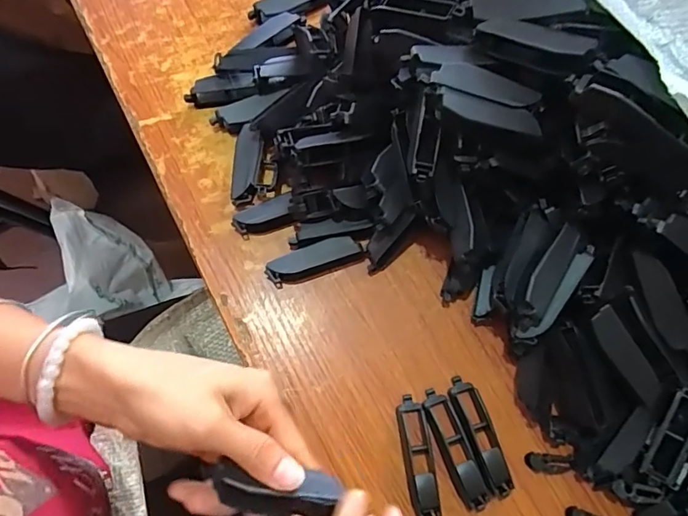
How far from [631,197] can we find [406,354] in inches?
6.94

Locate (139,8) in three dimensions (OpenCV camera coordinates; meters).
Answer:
(-0.183, -0.223, 0.427)

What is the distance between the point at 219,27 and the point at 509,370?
0.377 meters

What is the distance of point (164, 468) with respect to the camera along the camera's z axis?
0.477 m

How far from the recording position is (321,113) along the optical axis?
0.357m

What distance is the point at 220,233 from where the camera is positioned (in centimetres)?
36.7

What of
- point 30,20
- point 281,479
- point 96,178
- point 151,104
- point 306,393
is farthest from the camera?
point 96,178

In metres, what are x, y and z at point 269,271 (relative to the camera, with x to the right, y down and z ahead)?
(-0.054, 0.010, 0.349)

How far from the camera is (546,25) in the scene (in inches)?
11.22

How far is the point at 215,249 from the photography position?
36.3cm

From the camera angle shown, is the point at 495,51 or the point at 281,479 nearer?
the point at 281,479

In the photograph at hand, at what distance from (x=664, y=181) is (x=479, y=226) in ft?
0.362

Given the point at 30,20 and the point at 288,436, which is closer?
the point at 288,436

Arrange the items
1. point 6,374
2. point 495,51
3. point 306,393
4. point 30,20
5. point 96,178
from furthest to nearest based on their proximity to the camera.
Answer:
point 96,178 → point 30,20 → point 306,393 → point 495,51 → point 6,374

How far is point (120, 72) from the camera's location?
15.95 inches

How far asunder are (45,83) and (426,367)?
0.511m

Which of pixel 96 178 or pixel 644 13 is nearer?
pixel 644 13

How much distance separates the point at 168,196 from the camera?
375 millimetres

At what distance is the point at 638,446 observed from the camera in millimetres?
306

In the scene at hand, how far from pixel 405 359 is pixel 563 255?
0.127 m

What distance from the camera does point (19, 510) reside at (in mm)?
221

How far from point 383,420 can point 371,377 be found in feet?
0.100

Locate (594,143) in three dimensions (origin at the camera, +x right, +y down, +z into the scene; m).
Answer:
(0.145, -0.066, 0.277)
